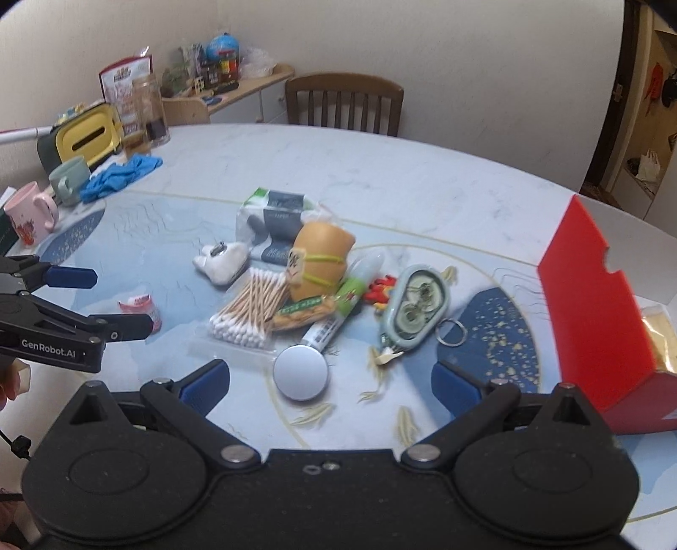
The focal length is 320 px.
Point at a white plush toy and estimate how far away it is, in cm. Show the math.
Pixel: (221, 259)
Opposite edges: (206, 276), (239, 241)
Size in the image = √((239 - 206)² + (276 - 241)²) = 48 px
Physical size ≈ 4.7 cm
Depth = focal length × physical size / size in the image = 320 × 4.7 / 48 = 31.3 cm
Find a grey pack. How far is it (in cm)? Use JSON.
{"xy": [276, 221], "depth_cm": 30.2}
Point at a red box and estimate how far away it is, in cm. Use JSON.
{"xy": [601, 312], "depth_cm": 18.1}
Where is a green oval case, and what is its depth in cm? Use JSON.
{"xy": [416, 306], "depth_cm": 25.1}
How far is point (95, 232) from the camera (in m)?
0.371
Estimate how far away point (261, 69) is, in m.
0.955
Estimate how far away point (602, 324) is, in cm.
17.7
